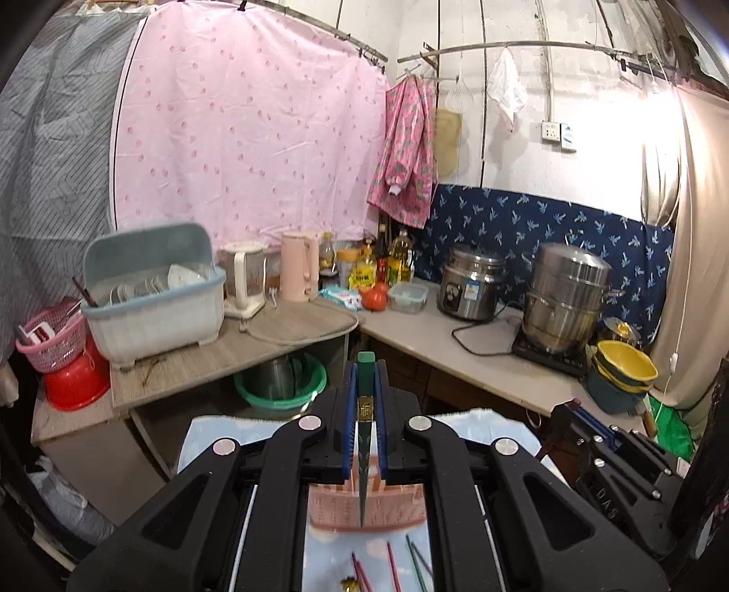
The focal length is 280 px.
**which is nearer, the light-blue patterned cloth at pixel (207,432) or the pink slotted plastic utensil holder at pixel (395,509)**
the pink slotted plastic utensil holder

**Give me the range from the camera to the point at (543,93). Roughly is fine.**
857 millimeters

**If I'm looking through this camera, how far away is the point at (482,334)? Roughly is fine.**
954 millimeters

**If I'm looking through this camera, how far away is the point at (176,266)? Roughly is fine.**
700 millimeters

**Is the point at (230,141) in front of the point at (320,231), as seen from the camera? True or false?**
true

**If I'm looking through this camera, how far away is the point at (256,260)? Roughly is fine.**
863 millimeters

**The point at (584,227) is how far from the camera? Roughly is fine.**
847 millimeters

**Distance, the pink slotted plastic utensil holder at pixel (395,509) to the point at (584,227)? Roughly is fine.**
1153 millimeters

